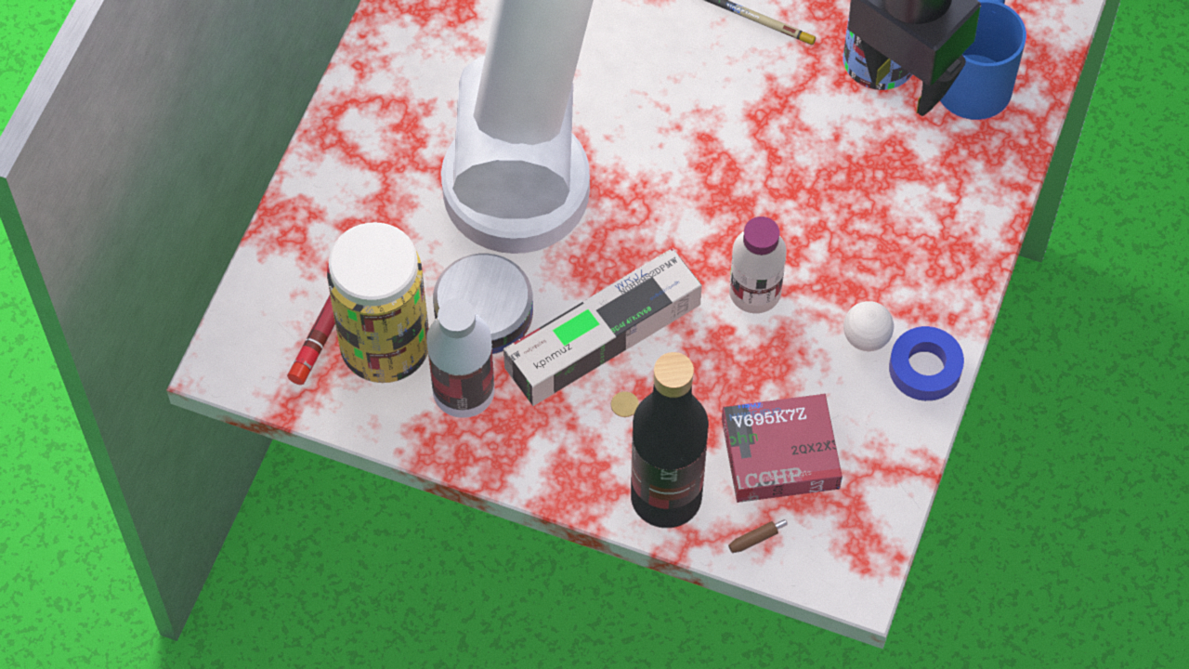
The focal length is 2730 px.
From the image, the width of the jar near column 378, row 302 is estimated at 0.08 m.
The bottle near column 669, row 447 appears at a camera distance of 2.13 m.
The scene depth at the mug is 2.37 m.
The camera sees the jar near column 378, row 302 at a depth of 2.19 m.
